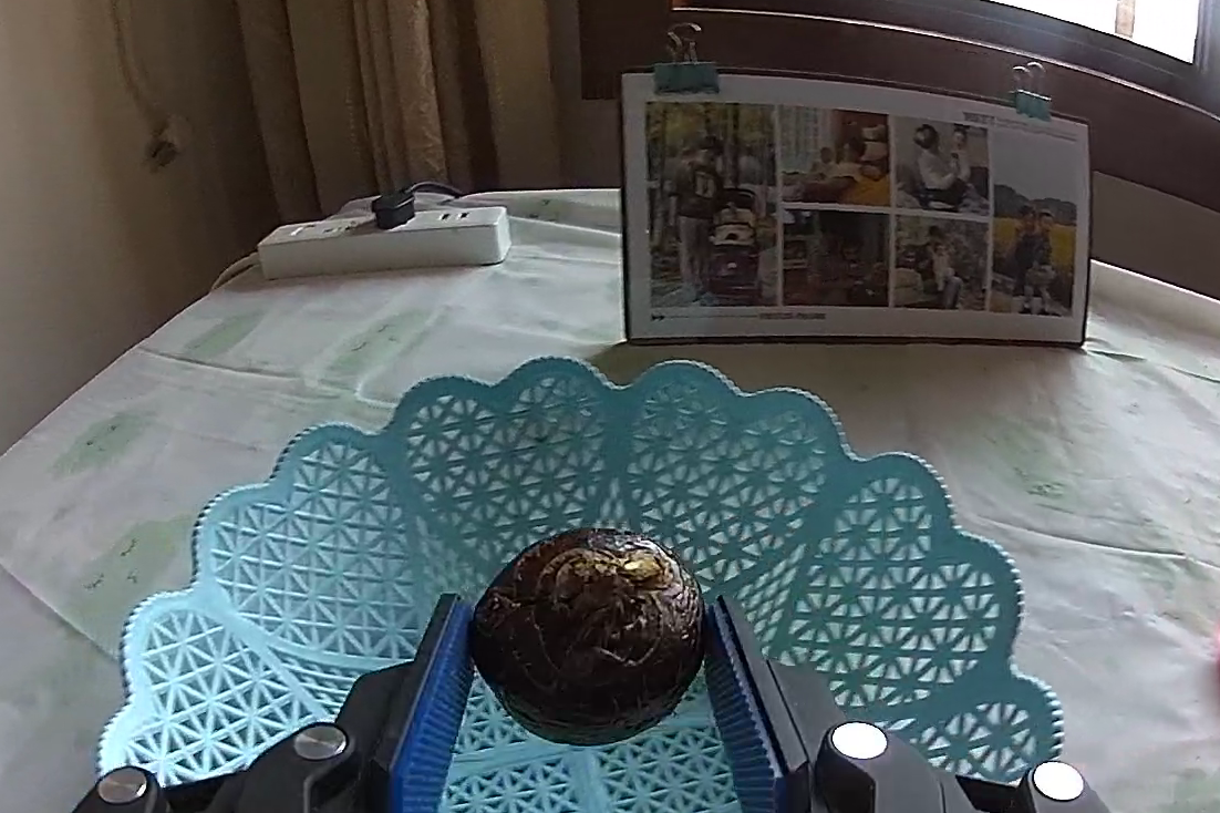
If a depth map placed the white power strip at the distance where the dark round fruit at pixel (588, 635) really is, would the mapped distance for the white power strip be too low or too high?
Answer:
Too low.
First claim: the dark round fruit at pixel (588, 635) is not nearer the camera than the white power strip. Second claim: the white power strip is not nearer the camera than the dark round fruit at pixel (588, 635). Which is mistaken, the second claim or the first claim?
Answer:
The first claim.
